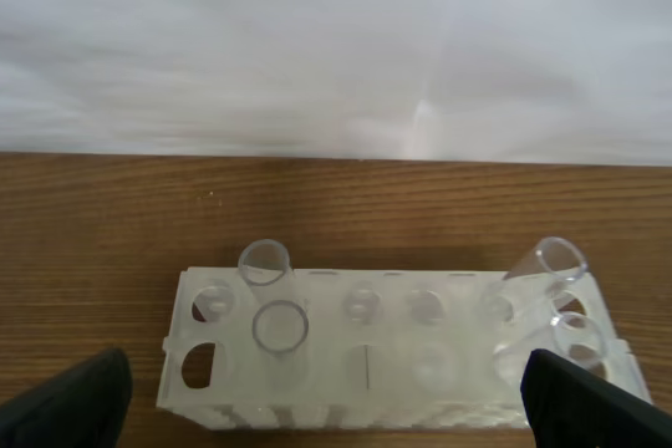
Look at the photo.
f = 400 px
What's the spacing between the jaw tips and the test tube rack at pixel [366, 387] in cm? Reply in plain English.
The test tube rack at pixel [366, 387] is located 6.4 cm from the end effector's fingertips.

